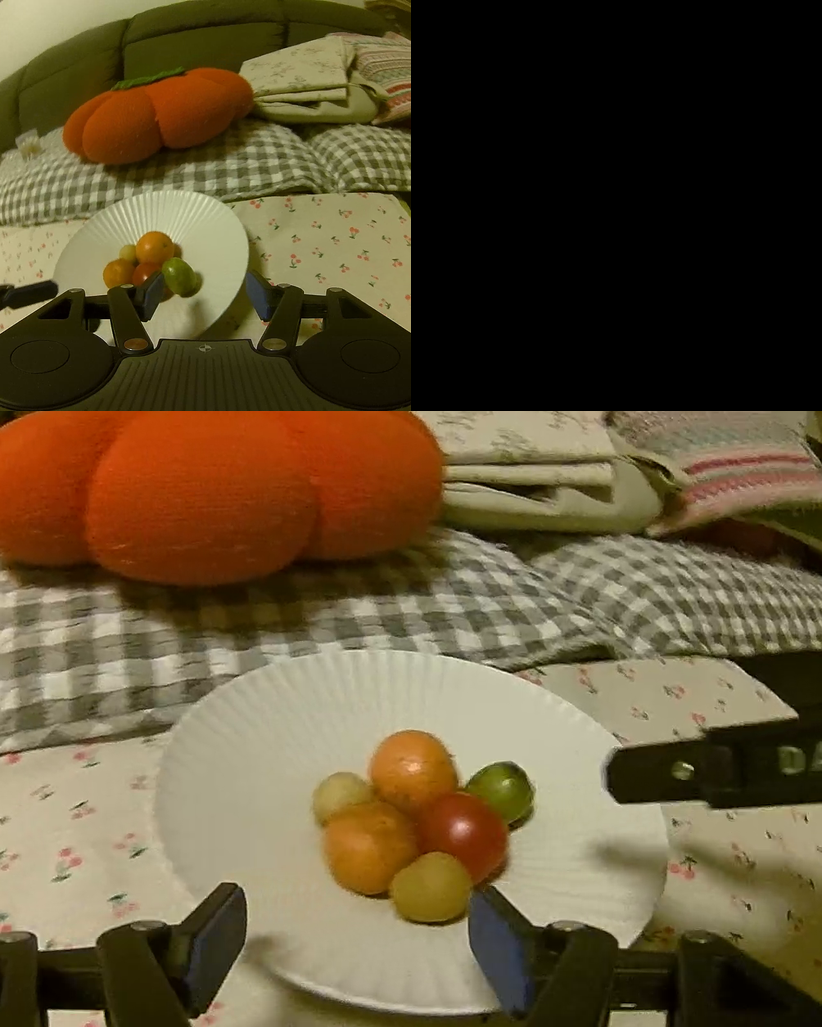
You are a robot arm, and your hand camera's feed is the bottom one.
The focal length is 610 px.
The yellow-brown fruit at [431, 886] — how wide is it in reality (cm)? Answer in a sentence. The span of the yellow-brown fruit at [431, 886] from edge to edge is 3 centimeters.
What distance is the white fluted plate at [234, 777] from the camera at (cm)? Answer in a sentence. The estimated depth of the white fluted plate at [234, 777] from the camera is 25 centimeters.
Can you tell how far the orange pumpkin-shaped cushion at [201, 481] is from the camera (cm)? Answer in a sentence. The distance between the lens and the orange pumpkin-shaped cushion at [201, 481] is 28 centimeters.
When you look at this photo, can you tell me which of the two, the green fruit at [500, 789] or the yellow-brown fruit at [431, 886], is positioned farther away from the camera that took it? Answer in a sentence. Of the green fruit at [500, 789] and the yellow-brown fruit at [431, 886], the one farther from the camera is the green fruit.
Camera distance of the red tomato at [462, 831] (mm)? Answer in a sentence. Along the camera's viewing axis, the red tomato at [462, 831] is 230 millimeters out.
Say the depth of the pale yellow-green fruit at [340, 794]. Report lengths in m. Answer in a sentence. The camera sees the pale yellow-green fruit at [340, 794] at a depth of 0.25 meters.
